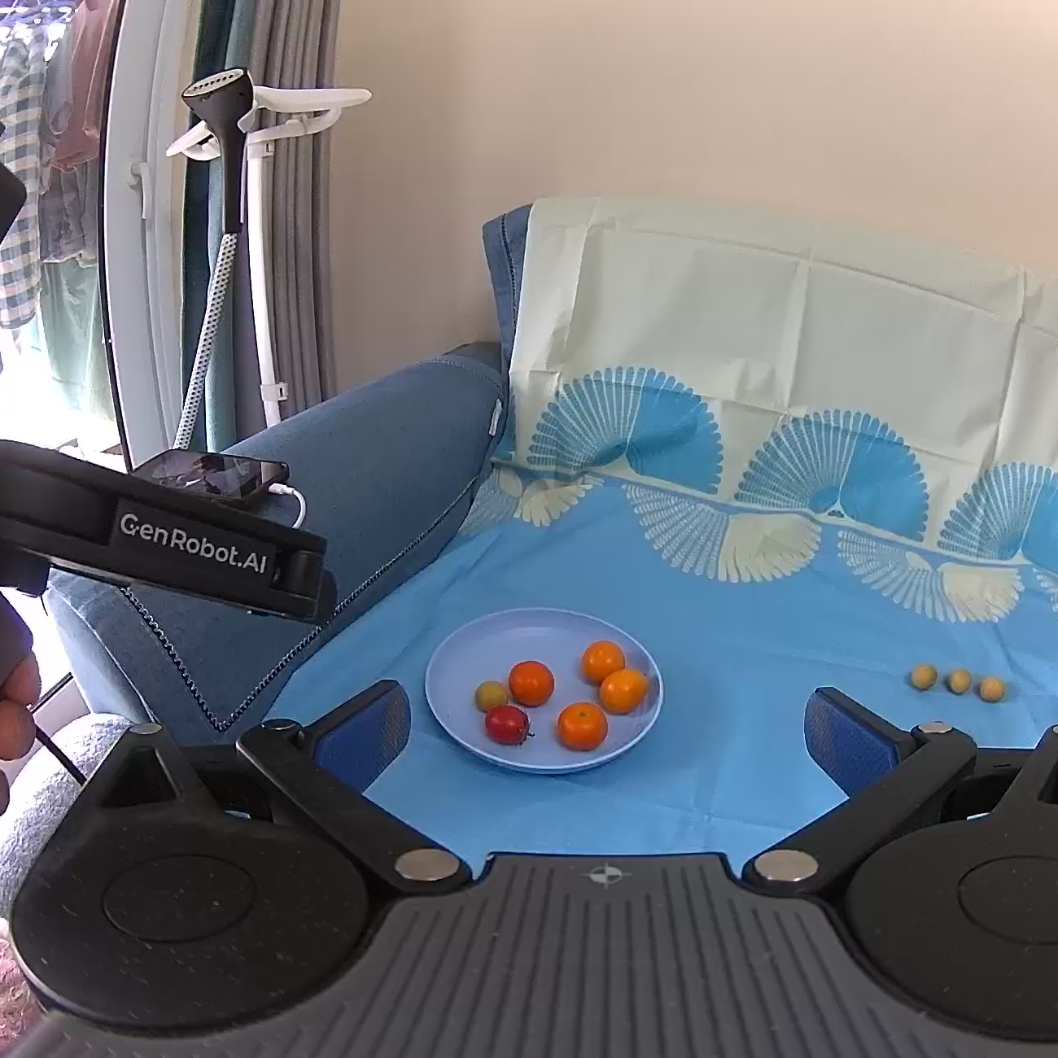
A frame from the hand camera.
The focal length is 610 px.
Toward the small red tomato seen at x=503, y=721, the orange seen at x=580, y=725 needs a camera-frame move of 5.8 centimetres left, 0.2 centimetres up and 0.0 centimetres back.
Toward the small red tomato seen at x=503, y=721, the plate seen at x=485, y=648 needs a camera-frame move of 3.0 centimetres right, 4.0 centimetres down and 8.9 centimetres back.
